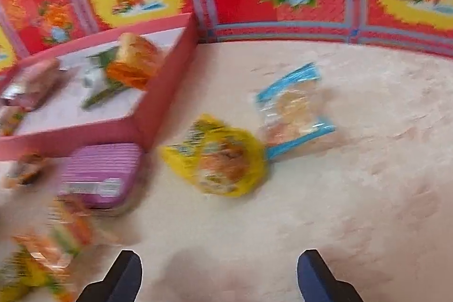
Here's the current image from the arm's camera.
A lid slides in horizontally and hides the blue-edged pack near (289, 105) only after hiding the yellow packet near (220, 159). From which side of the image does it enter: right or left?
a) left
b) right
a
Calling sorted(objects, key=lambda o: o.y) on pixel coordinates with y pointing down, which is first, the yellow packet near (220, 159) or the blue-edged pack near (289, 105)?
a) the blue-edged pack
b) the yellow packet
a
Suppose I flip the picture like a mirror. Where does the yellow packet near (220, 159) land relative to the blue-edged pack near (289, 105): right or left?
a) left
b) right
b
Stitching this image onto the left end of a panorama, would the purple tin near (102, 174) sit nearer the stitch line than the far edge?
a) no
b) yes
a
